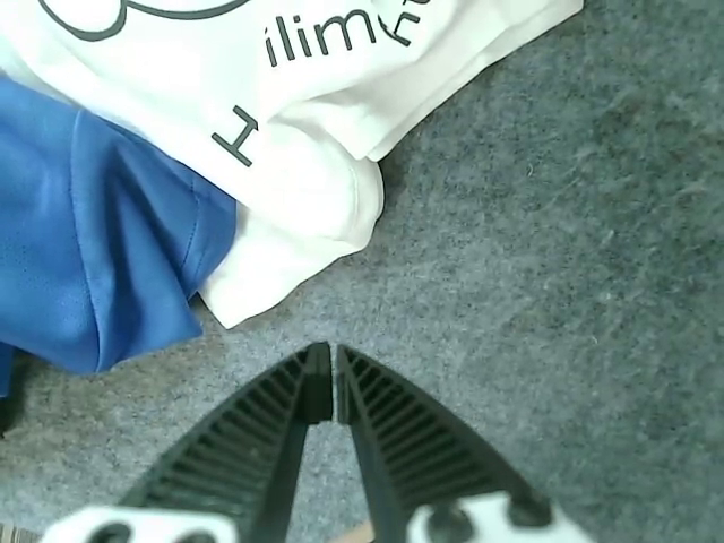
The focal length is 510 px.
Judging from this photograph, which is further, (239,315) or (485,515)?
(239,315)

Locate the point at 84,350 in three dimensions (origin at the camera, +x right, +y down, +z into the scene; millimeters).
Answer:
(-102, 29, 191)

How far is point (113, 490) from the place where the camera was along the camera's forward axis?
26.2 centimetres

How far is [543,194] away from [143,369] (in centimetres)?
20.1

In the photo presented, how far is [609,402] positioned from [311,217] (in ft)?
0.54

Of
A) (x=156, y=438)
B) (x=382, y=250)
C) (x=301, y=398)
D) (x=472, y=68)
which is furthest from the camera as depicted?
(x=156, y=438)

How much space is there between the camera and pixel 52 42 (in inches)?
6.60

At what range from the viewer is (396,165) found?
21.8 cm

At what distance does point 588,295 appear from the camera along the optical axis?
22.8 centimetres

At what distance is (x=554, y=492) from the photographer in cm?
25.2

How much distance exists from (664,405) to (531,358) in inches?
2.65

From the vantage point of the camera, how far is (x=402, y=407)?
10.7cm

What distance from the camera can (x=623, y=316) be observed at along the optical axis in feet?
0.75

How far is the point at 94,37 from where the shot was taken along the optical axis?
0.17 metres

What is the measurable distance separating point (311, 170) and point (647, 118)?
13.9 centimetres

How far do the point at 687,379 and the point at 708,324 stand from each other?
2.8 cm

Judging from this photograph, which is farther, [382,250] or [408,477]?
[382,250]

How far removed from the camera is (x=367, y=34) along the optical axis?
0.570 ft

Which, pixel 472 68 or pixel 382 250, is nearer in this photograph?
pixel 472 68

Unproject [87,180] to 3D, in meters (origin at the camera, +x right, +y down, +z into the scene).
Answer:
(-0.090, -0.031, 0.170)

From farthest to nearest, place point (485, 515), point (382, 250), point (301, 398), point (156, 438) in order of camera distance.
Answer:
point (156, 438), point (382, 250), point (301, 398), point (485, 515)

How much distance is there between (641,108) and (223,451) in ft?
0.68

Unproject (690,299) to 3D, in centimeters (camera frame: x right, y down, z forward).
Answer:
(14.6, 1.2, 22.7)
